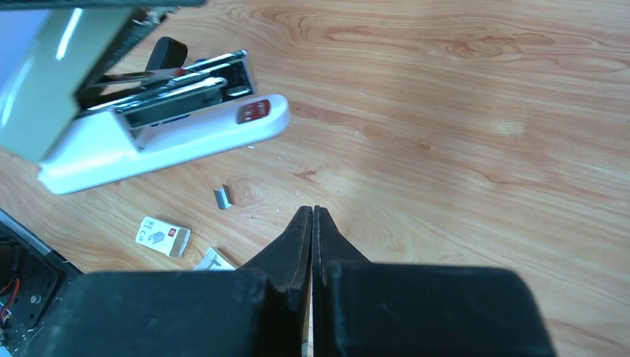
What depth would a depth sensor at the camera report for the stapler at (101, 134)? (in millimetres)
119 mm.
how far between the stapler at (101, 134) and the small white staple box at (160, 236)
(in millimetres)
238 mm.
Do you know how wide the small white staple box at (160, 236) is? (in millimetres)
30 mm.
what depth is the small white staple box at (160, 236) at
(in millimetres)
330 mm.
